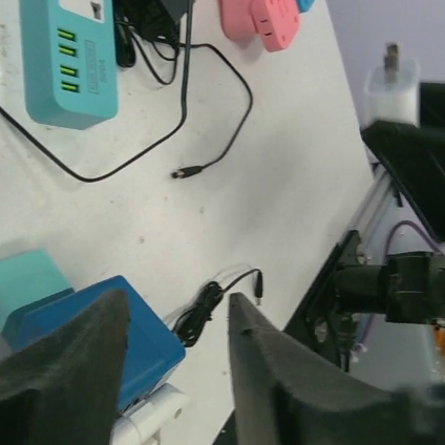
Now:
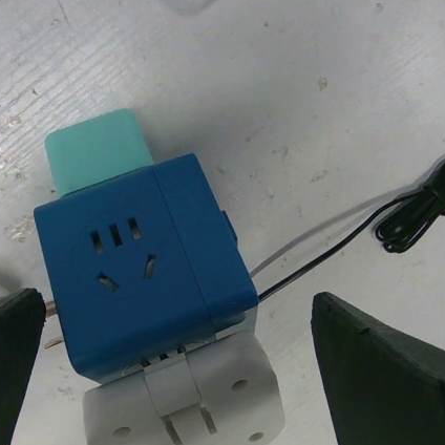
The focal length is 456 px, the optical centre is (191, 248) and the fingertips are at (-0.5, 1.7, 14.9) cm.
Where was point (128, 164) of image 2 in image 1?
[60, 286]
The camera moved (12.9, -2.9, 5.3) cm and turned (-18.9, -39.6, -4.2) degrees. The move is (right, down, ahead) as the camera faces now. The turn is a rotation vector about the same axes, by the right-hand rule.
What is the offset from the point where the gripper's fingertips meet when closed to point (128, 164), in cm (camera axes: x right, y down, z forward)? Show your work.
Match in image 1: (60, 286)
Lens distortion: small
Corrected for the turn = (60, 286) rotated by (18.9, 39.6, 4.2) degrees = (398, 127)
Disparity in x = 398 - 128 = 270 px
Pixels from centre = 398 - 191 = 207 px
Depth = (focal length * move right - pixels from centre * move ahead) / disparity = (456 * 12.9 - 207 * 5.3) / 270 = (5882.4 - 1097.1) / 270 = 4785.3 / 270 = 17.7 cm
Right of the camera = (x - centre x) * depth / focal length = (128 - 191) * 17.7 / 456 = -2.4 cm
Down from the camera = (y - centre y) * depth / focal length = (164 - 248) * 17.7 / 456 = -3.3 cm
From the fingertips = (right, down, depth) - fingertips = (-2.4, -3.3, 17.7) - (-0.5, 1.7, 14.9) = (-1.9, -5.0, 2.8) cm
Between the fingers? no
